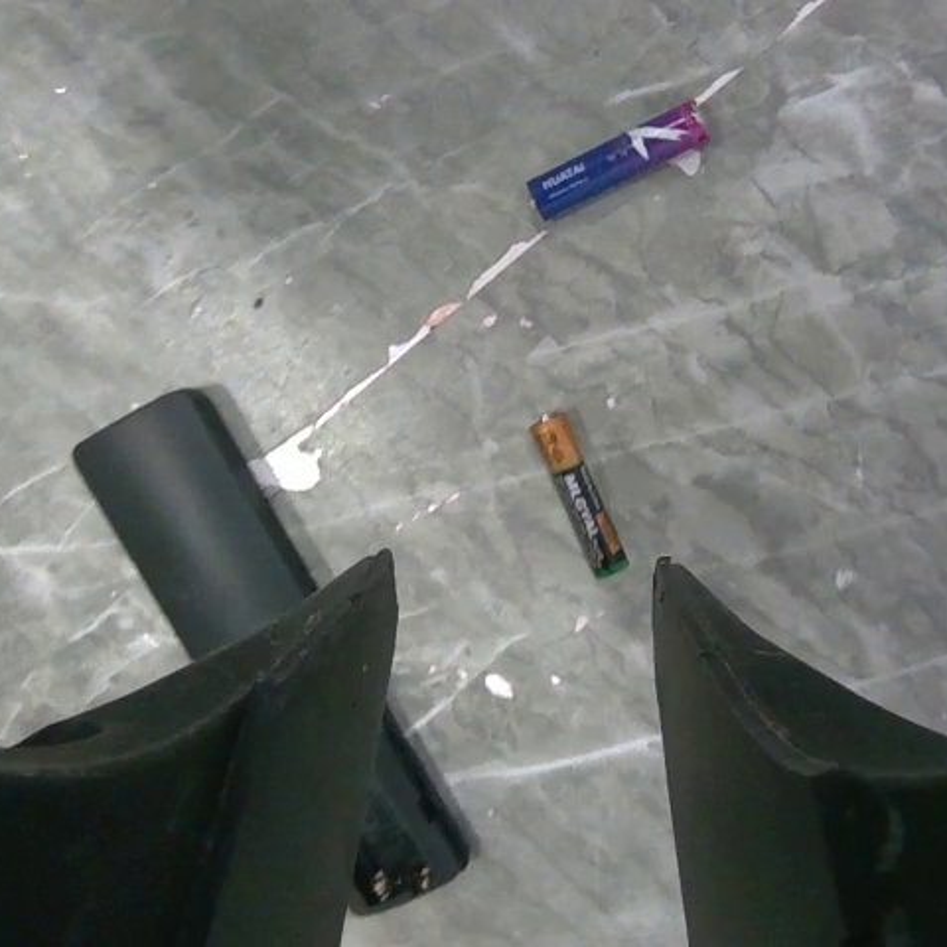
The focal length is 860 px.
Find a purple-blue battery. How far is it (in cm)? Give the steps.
Location: (588, 176)
Edge pixels: (533, 202), (701, 119)
Apparent size = sqrt((701 - 533)^2 + (202 - 119)^2) = 187 px
True size: about 4.2 cm
Distance = focal length * true size / apparent size = 860 * 4.2 / 187 = 19.3 cm
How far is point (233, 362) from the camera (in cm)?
22.1
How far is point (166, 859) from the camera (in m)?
0.061
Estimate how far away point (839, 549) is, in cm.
21.7
